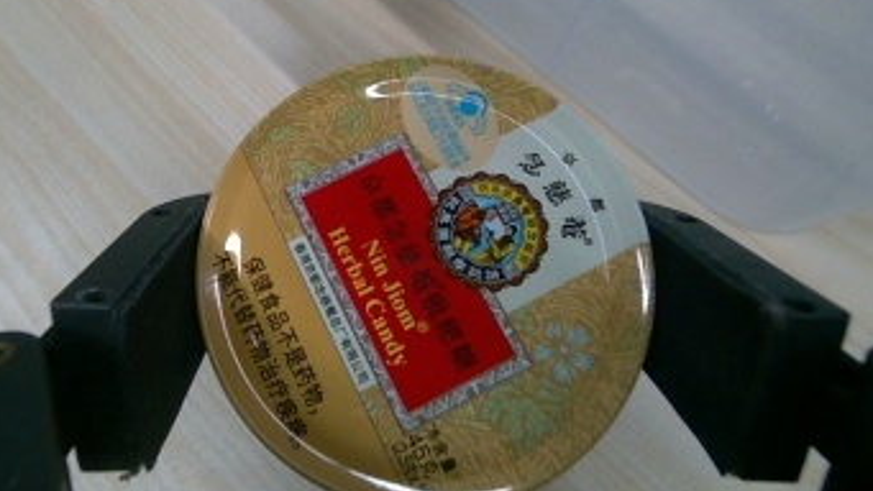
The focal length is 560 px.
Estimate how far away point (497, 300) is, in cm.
7.7
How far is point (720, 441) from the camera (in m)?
0.070
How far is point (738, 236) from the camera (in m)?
0.169
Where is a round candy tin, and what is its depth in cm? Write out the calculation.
Position in the image: (423, 264)
Endpoints: (200, 273), (648, 273)
Span in pixels = 648 - 200 = 448 px
Real span: about 6.3 cm
Distance from the camera = focal length * real span / span in pixels = 560 * 6.3 / 448 = 7.9 cm
